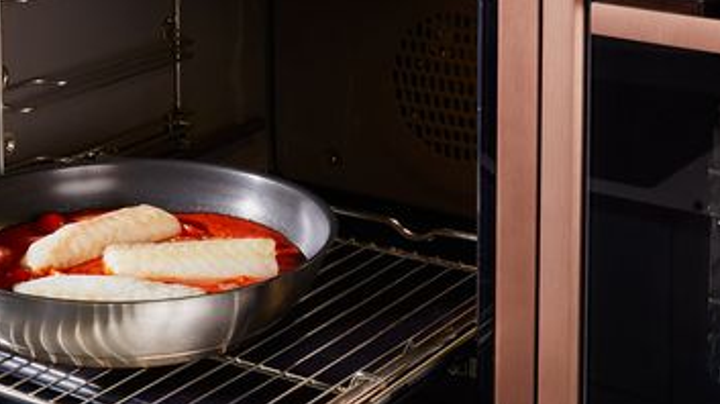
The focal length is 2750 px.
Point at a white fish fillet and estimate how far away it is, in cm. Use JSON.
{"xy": [103, 288], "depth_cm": 176.2}
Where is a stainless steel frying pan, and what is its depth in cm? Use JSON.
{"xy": [68, 194], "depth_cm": 195.9}
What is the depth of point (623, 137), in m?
1.61
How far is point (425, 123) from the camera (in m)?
2.10
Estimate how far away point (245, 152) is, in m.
2.20
